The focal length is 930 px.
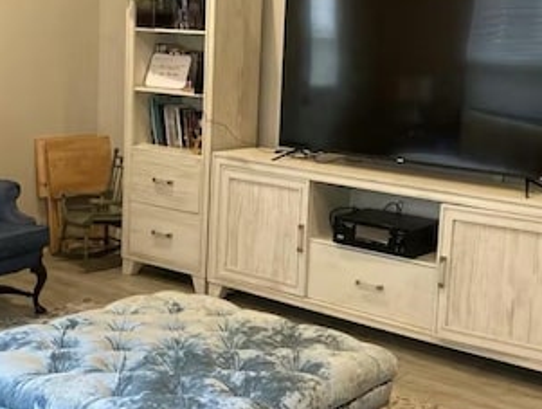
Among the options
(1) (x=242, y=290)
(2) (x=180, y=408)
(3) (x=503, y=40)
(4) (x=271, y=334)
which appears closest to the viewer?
(2) (x=180, y=408)

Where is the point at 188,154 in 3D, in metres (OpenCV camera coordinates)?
(-0.44, -0.27, 4.92)

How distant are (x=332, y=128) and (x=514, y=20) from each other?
1.04m

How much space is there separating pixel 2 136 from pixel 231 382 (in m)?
3.28

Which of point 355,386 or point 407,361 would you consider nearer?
point 355,386

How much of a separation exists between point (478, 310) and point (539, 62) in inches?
42.0

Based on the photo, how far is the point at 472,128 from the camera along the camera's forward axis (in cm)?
405

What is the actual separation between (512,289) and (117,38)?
3143 mm

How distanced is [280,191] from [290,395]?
203 centimetres

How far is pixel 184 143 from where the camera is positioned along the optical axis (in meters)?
5.06

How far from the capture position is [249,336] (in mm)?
2997

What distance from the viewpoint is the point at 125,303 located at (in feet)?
10.8

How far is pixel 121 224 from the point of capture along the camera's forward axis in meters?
5.37

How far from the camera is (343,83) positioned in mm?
4433

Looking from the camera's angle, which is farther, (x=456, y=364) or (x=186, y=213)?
(x=186, y=213)

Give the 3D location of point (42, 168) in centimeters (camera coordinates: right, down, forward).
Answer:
(-136, -22, 549)

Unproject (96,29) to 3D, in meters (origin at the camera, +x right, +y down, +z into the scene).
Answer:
(-1.12, -1.12, 5.87)

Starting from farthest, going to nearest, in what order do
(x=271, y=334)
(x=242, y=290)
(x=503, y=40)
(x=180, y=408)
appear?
(x=242, y=290), (x=503, y=40), (x=271, y=334), (x=180, y=408)

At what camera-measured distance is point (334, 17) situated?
174 inches

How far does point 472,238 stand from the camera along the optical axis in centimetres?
391

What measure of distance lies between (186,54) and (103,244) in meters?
1.36

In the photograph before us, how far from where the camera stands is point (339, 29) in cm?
440
